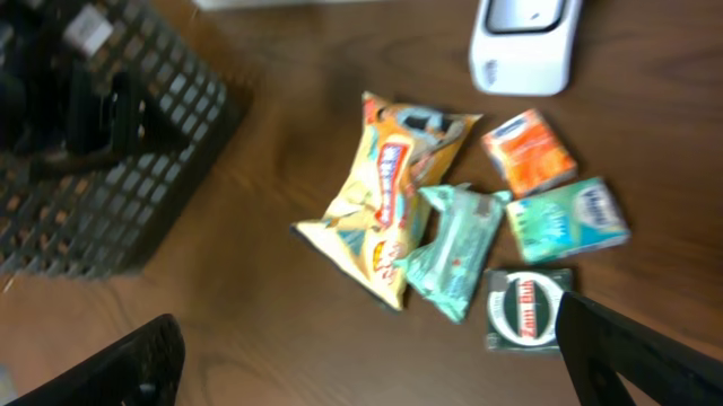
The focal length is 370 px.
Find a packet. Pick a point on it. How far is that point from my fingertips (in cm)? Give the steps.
Where the fingertips would meet: pixel (357, 335), depth ≈ 9.5 cm
Packet: pixel (367, 231), depth ≈ 36.2 cm
Ahead = object depth − fingertip depth = 36.2 − 9.5 = 26.7 cm
Right of the fingertips ≈ 1.0 cm
Down from the fingertips ≈ -0.5 cm
Total distance = √(ahead² + right² + down²) = √(26.7² + 1.0² + (-0.5)²) = 26.7 cm
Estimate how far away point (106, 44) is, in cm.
40.6
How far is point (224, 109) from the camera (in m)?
0.557
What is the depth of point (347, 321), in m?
0.367
